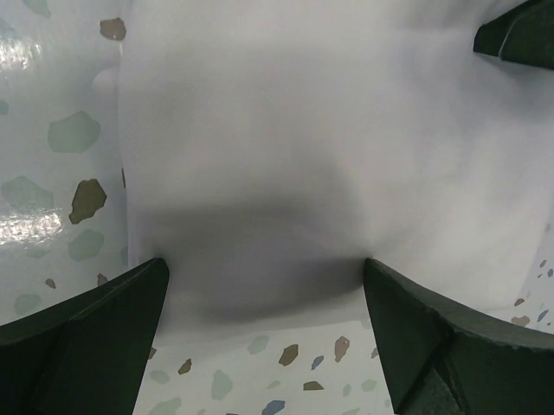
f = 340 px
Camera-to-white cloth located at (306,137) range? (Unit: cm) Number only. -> 16.4
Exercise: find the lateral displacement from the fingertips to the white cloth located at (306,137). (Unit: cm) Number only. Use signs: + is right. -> 2.0
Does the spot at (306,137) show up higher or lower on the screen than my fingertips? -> higher
